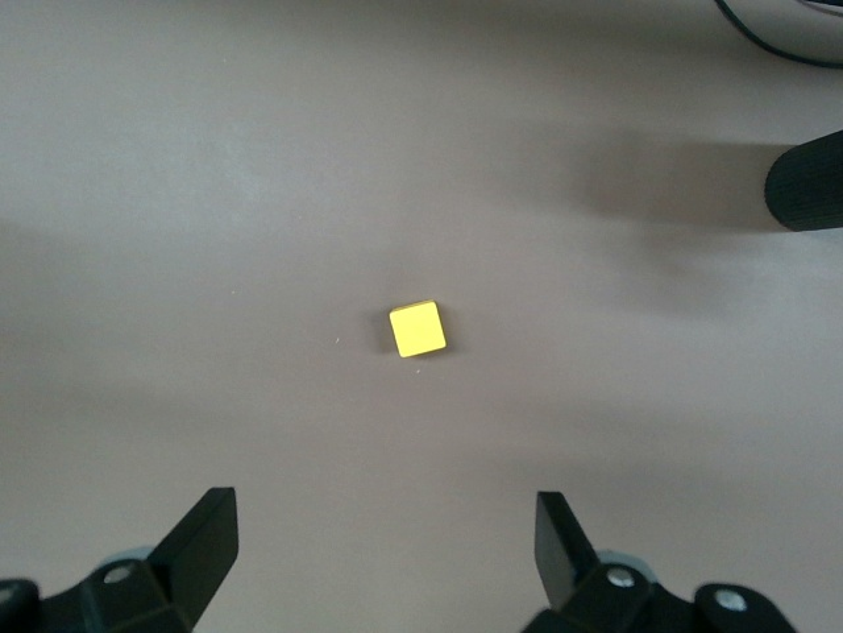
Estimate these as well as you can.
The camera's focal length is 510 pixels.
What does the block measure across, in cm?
5.1 cm
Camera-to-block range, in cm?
53.8 cm
